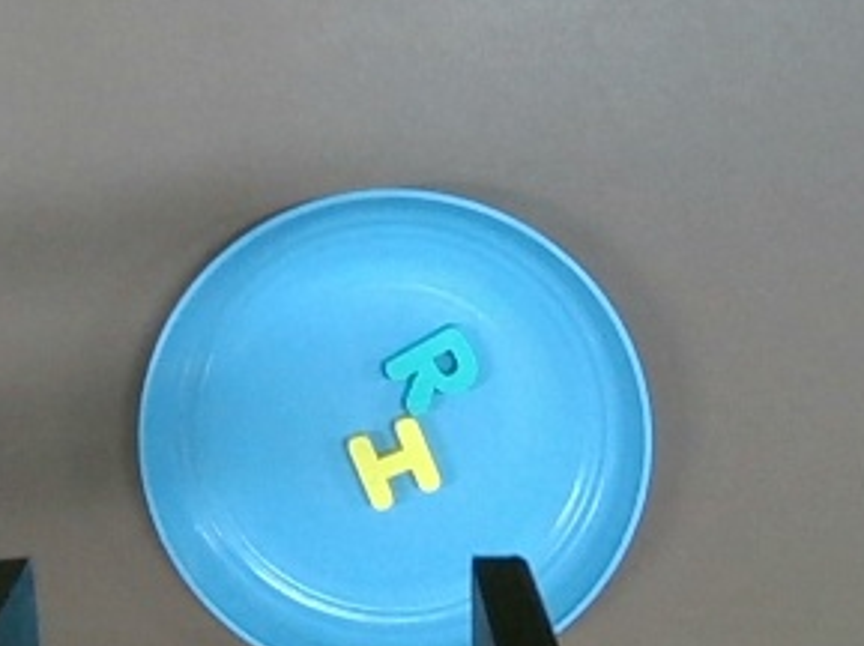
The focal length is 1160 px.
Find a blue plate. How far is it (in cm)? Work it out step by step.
Position in the image: (399, 393)
Edge pixels: (142, 439), (650, 439)
Span in the image = 650 - 142 = 508 px
Real span ≈ 19.6 cm
Distance = focal length · real span / span in the image = 1160 · 19.6 / 508 = 44.8 cm
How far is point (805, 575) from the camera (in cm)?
46.8
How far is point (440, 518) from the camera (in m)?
0.465
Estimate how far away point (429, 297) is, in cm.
45.9
